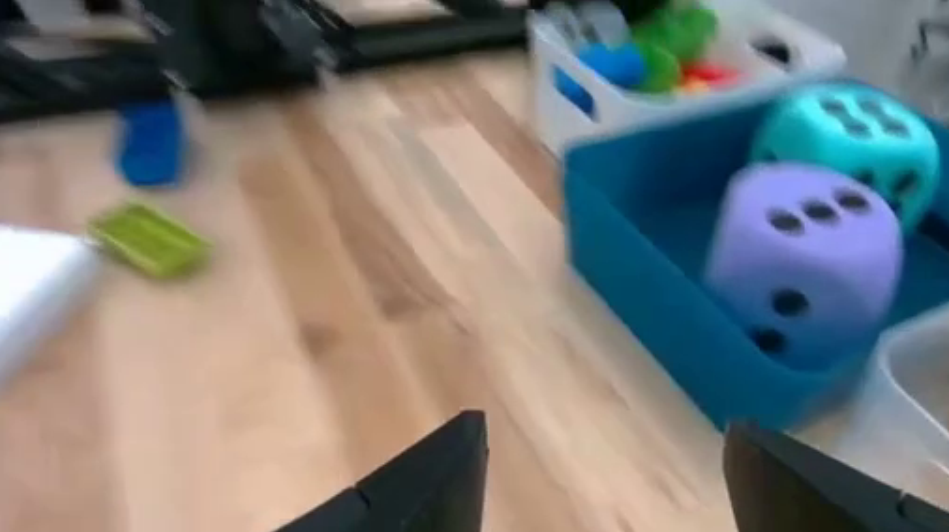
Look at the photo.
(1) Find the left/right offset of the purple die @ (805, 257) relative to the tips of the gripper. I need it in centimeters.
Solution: Best guess: 10.1 cm right.
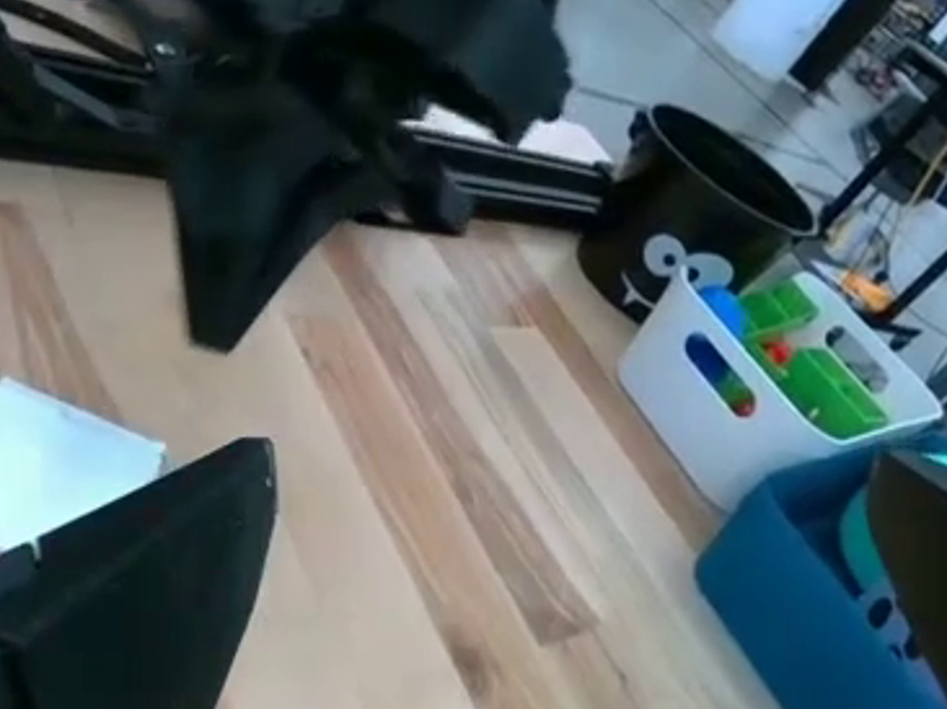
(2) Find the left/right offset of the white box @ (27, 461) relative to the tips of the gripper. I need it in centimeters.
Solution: Best guess: 16.0 cm left.
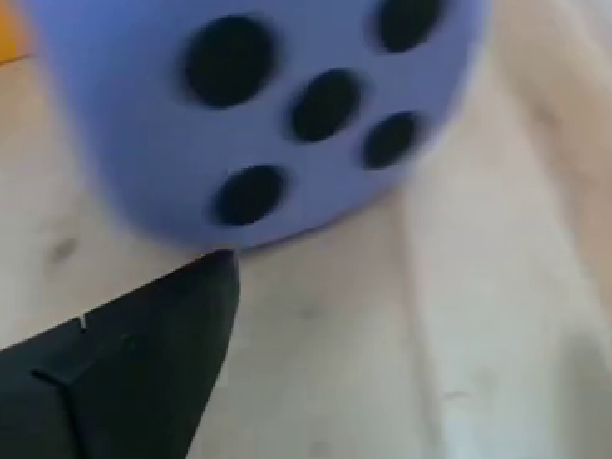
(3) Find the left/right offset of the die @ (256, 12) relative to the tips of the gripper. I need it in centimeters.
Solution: Best guess: 2.9 cm left.
